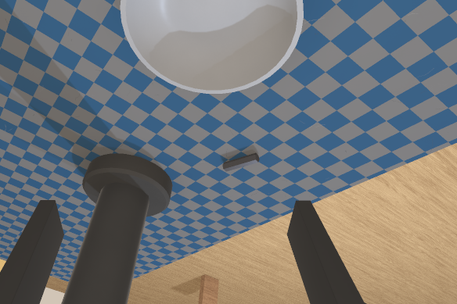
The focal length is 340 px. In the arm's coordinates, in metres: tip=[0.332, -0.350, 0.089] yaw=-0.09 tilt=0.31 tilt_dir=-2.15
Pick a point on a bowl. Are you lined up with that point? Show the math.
Bowl: at (211, 14)
Going straight down, the gripper lands at: (210, 26)
Gap right in the image: about 0.000 m
Gap up in the image: about 0.008 m
Image right, in the arm's axes = (cos(yaw), sin(yaw)) = (cos(-0.09), sin(-0.09)) = (0.996, -0.090)
Image up, in the arm's axes = (-sin(yaw), cos(yaw)) = (0.090, 0.996)
Move = gap right * image right + gap up * image up = 0.000 * (0.996, -0.090) + 0.008 * (0.090, 0.996) = (0.001, 0.008) m
New position = tip + move = (0.332, -0.350) + (0.001, 0.008) = (0.333, -0.342) m
Length of the move = sqrt(0.001^2 + 0.008^2) = 0.008 m
Lined up (within 0.02 m)? 0.008 < 0.02, so yes
